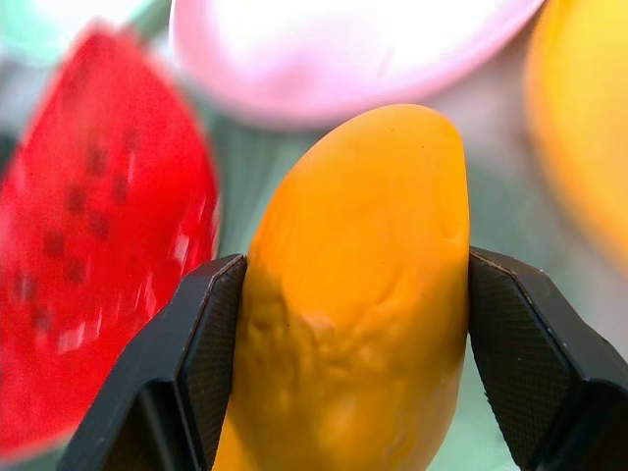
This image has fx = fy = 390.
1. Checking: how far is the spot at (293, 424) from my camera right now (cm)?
That's 7.3 centimeters.
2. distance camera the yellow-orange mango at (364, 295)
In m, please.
Roughly 0.074 meters.
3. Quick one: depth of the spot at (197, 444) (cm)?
Its depth is about 6.3 centimeters.
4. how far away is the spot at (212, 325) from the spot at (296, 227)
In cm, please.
Close to 2.6 centimeters.
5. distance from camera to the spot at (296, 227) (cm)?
Somewhere near 8.3 centimeters.
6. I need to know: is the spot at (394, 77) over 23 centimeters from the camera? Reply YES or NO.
NO
